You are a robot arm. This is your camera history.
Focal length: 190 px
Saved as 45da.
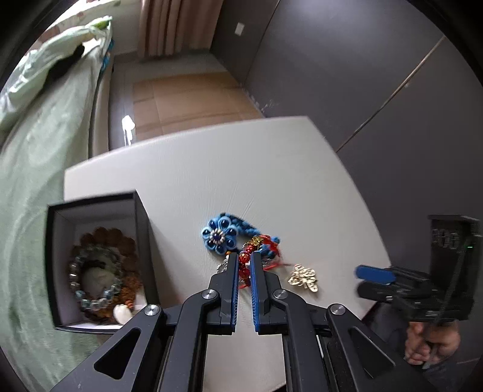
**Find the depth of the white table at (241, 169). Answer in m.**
0.241 m

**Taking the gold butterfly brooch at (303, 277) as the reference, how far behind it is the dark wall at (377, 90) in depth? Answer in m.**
0.184 m

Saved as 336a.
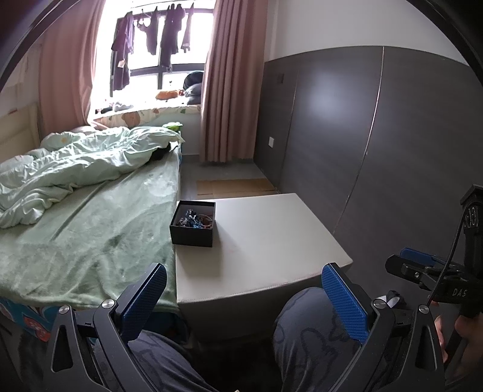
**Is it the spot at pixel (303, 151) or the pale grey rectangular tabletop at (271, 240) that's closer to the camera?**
the pale grey rectangular tabletop at (271, 240)

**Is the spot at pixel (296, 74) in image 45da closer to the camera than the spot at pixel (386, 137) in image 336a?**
no

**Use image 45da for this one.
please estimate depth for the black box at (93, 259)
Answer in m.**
0.142 m

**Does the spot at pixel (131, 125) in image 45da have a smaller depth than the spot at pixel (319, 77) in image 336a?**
yes

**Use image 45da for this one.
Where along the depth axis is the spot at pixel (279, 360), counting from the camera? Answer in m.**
0.159 m

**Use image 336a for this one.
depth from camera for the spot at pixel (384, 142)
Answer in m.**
0.571 m

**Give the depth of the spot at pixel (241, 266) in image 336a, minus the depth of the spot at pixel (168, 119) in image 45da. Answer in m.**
-0.374 m

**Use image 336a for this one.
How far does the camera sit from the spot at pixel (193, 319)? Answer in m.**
0.364 m

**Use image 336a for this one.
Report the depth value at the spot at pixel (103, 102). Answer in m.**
1.720 m

